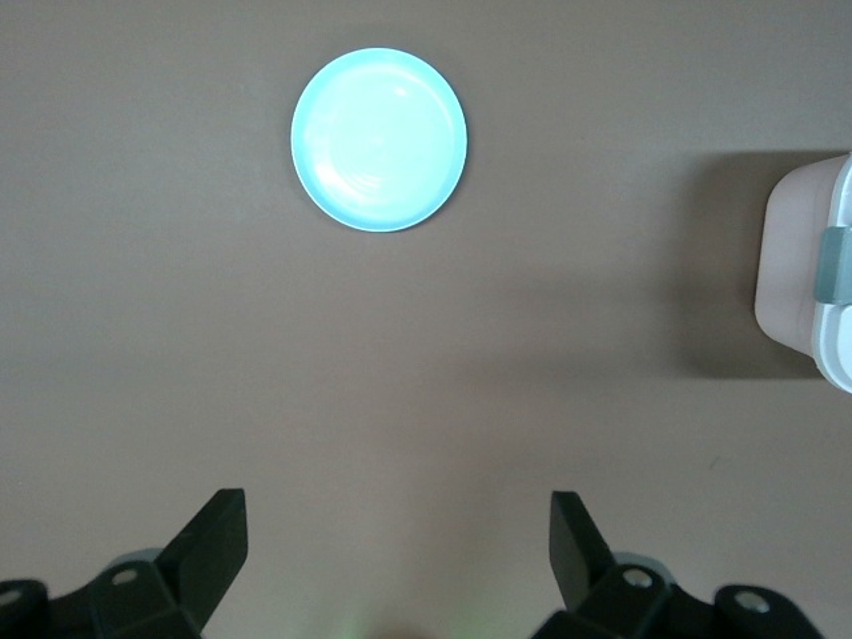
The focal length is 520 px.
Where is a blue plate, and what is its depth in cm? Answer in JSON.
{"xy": [380, 132], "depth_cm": 55.4}
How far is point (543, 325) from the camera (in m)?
0.599
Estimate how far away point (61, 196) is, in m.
0.573
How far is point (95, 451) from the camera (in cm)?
63.2
